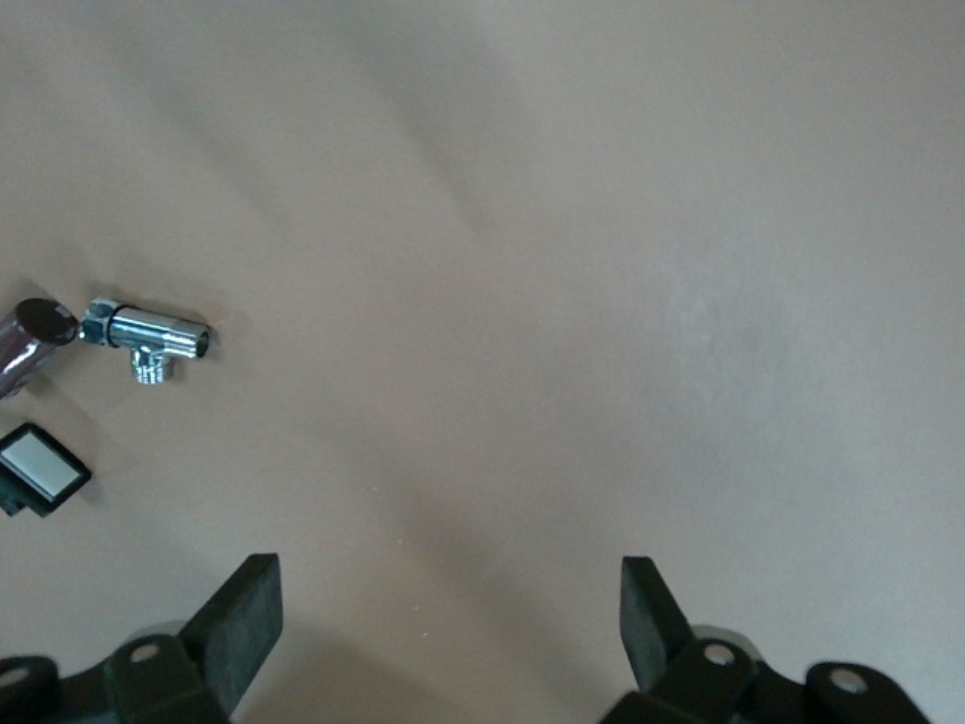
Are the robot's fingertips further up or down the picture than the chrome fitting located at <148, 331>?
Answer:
down
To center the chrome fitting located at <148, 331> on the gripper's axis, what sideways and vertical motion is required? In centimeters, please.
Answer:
16.4 left, 6.9 up
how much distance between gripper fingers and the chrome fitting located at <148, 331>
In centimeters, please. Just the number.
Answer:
22.7
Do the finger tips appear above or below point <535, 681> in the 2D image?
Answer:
above
